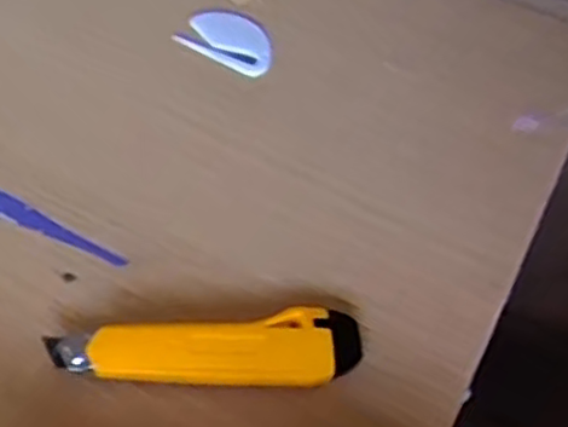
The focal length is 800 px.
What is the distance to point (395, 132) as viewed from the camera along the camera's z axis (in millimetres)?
527

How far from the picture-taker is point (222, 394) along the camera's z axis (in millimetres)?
408

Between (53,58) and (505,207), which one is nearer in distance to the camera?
(505,207)

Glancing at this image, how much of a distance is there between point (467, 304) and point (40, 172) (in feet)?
0.858

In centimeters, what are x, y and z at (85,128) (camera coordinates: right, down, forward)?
(-12.8, -5.5, 50.9)

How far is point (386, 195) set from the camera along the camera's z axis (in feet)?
1.627

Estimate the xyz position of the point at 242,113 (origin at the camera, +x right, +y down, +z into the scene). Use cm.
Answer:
(-2.7, -6.5, 52.2)

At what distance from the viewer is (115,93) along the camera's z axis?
1.745 feet

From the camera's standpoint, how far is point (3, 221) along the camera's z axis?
0.462 meters

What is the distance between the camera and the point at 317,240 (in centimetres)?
47.3

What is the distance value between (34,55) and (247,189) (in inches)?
7.31

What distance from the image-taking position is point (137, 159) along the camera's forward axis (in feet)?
1.647

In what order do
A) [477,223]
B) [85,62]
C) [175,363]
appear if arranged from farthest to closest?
[85,62] → [477,223] → [175,363]

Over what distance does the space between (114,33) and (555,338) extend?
0.561 meters

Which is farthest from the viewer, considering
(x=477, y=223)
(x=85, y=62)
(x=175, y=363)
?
(x=85, y=62)

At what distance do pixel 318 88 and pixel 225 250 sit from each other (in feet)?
0.460

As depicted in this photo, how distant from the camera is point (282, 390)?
1.354 feet

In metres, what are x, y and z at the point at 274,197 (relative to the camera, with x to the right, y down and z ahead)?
(-0.006, -0.010, 0.488)

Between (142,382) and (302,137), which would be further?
(302,137)

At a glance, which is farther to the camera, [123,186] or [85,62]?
[85,62]

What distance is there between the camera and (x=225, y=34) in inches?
21.89

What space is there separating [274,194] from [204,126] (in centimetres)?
6.9

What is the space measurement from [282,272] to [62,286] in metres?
0.123
